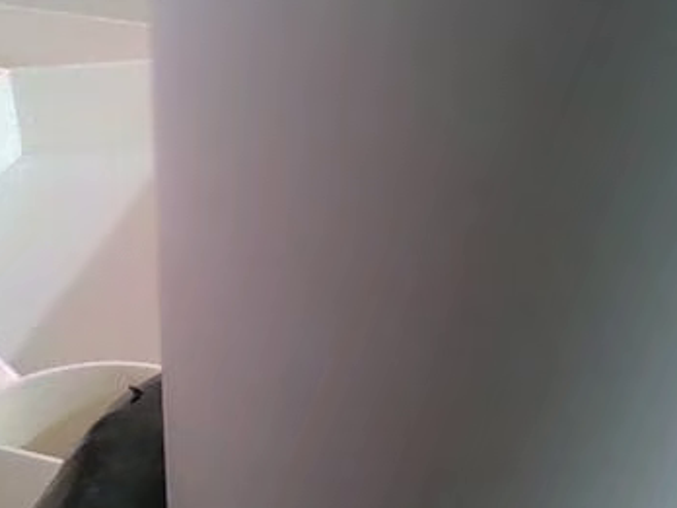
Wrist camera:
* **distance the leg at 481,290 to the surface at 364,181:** 1.0 cm
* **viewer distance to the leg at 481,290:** 5.2 cm
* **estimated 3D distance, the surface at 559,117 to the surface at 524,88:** 0.3 cm
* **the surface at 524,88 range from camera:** 4.6 cm
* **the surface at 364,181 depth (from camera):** 5.0 cm
